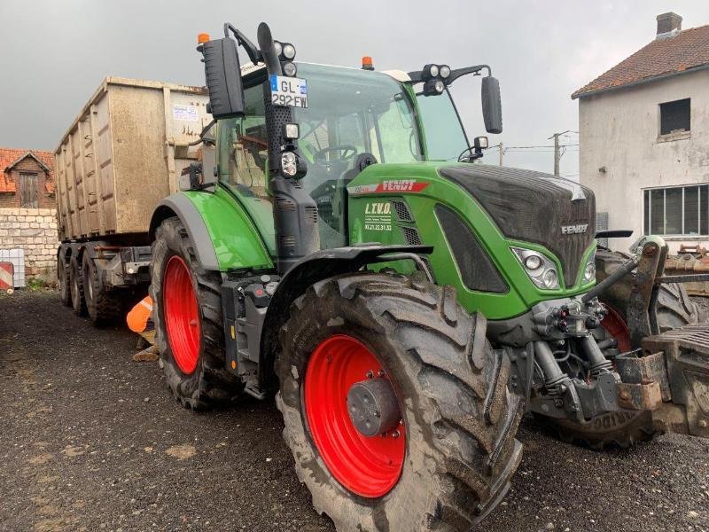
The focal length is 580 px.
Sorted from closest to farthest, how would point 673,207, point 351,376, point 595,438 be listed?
point 351,376 → point 595,438 → point 673,207

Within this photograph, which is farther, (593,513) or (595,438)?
(595,438)

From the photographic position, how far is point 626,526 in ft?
9.12

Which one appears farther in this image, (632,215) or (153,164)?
(632,215)

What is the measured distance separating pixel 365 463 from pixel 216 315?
1.53m

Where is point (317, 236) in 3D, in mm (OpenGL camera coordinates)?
(-222, 179, -3492)

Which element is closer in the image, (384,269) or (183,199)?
(384,269)

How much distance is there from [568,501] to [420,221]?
5.41 feet

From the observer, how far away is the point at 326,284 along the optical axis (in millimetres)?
2656

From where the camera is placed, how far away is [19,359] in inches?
251

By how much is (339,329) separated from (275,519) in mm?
1077

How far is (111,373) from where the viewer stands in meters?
5.62

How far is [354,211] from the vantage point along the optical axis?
11.4 feet

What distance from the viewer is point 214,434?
13.1 ft

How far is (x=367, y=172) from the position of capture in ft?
11.2

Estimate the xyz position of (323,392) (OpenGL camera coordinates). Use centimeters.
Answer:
(-16, -64, -295)

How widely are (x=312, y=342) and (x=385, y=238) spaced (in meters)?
0.80

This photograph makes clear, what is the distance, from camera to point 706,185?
52.7 ft

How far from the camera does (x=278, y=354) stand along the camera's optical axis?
10.0 feet

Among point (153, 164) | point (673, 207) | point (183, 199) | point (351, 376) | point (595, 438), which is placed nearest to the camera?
point (351, 376)

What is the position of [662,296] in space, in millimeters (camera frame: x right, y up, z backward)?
(1818, -181, -3410)

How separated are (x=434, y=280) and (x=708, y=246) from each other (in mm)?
15995

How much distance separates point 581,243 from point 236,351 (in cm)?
211
